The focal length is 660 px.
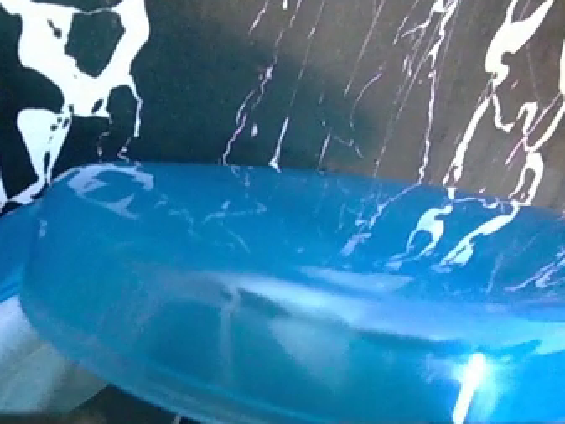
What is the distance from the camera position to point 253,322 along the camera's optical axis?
0.216ft

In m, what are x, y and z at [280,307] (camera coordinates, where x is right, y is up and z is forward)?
(0.000, -0.010, 0.066)

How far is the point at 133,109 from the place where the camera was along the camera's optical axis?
0.366 ft

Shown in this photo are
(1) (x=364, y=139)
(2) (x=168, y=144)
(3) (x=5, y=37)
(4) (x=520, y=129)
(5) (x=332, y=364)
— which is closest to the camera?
(5) (x=332, y=364)

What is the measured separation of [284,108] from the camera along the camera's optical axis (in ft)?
0.447

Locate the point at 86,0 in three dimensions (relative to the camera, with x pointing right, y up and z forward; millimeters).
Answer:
(-29, 31, 96)

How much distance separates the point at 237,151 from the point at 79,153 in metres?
0.036

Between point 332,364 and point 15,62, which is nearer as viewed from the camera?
point 332,364

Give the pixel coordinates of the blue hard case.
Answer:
(362,305)

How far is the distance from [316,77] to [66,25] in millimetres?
58

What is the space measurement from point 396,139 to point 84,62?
9.2 cm

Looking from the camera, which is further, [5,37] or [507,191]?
[507,191]

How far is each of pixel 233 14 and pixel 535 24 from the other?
10.7cm

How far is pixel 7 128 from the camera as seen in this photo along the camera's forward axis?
0.319 ft

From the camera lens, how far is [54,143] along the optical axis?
0.342 ft

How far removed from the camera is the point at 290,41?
5.04 inches

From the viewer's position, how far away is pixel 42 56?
9.6 centimetres

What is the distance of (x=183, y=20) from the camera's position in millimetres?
109
